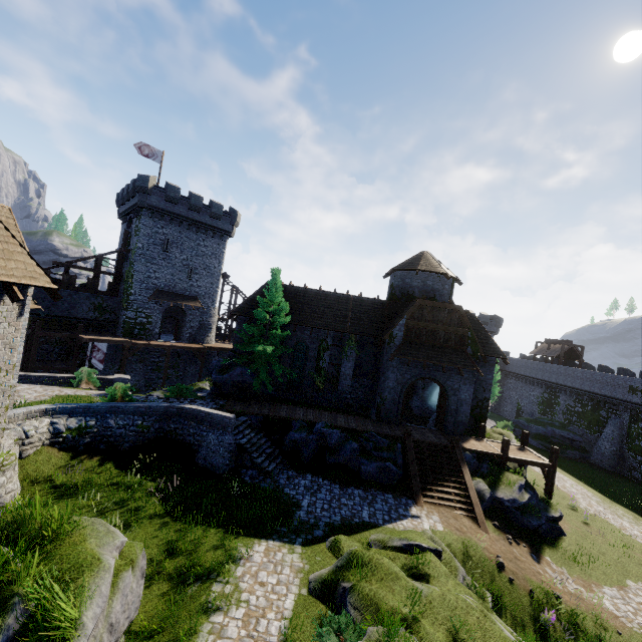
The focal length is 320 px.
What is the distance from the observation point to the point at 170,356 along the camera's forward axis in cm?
3681

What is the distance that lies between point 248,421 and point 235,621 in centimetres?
1115

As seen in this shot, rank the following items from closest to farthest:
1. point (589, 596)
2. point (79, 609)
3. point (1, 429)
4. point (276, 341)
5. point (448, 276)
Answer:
point (79, 609) < point (1, 429) < point (589, 596) < point (276, 341) < point (448, 276)

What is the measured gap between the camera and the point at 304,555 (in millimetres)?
11250

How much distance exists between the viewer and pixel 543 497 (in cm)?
1917

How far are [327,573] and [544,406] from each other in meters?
50.3

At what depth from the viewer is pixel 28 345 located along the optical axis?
91.5 feet

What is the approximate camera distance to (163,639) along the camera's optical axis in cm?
759

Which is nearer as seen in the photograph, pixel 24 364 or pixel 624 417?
pixel 24 364

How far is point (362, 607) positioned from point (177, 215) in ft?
124

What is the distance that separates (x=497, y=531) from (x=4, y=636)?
18301 mm

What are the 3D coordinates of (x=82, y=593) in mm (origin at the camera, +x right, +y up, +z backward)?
(-4459, -5097, -6008)

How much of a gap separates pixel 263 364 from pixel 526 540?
59.6ft

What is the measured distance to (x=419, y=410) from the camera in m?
30.3

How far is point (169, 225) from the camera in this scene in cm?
3584

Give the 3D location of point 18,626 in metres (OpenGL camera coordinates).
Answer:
(-5.09, -5.14, -5.40)

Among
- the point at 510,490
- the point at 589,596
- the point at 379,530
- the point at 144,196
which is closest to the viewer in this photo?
the point at 379,530

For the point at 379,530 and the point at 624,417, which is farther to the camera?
the point at 624,417

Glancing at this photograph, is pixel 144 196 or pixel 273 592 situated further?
pixel 144 196

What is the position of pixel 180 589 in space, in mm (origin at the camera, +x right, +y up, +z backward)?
(-4054, -7719, -9234)

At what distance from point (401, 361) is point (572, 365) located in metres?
41.7

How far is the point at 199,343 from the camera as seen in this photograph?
126ft

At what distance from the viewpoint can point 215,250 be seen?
39.7 m
